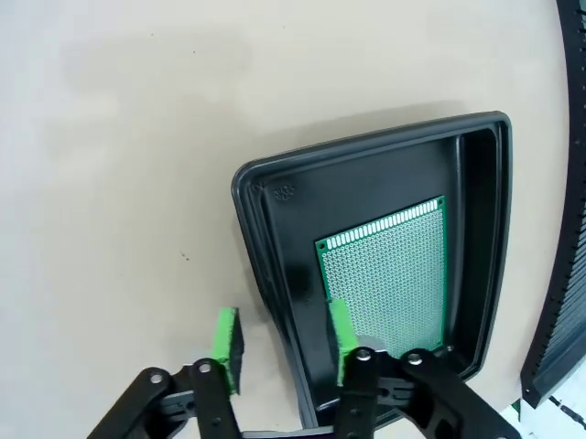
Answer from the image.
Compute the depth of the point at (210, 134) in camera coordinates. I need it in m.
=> approx. 0.128 m
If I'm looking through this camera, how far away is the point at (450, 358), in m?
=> approx. 0.211 m
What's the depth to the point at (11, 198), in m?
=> approx. 0.108 m
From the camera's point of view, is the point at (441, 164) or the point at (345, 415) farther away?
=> the point at (441, 164)
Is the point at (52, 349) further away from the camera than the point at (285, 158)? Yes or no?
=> yes
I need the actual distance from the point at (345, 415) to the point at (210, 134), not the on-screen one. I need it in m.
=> approx. 0.111 m
